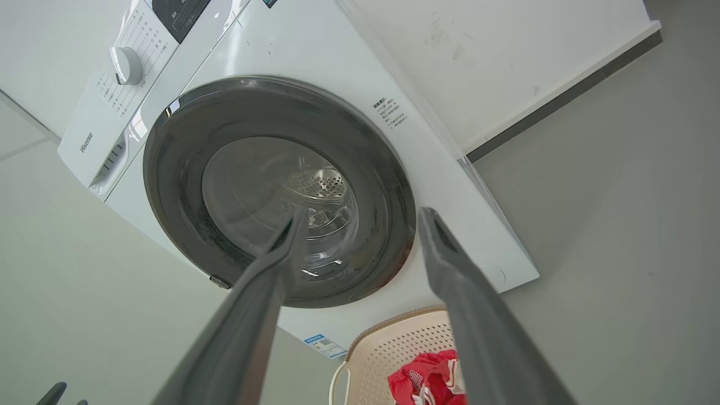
Say the depth of the washing machine seen at (427, 157).
Options: 45 cm | 144 cm | 66 cm | 98 cm
45 cm

Is the spot at (491, 234) in front of the spot at (494, 178), as seen from the camera?
Options: Yes | No
Yes

Length of the straight line joining the washing machine seen at (427, 157) and the spot at (491, 234)?
Options: 4 cm | 21 cm | 12 cm | 7 cm
21 cm

What's the distance between the spot at (185, 169) and the spot at (465, 210)?
Options: 29 cm | 86 cm | 50 cm
50 cm

Is the spot at (391, 342) nearer the camera than the spot at (185, 169), or is it the reverse?
Options: the spot at (185, 169) | the spot at (391, 342)
the spot at (185, 169)

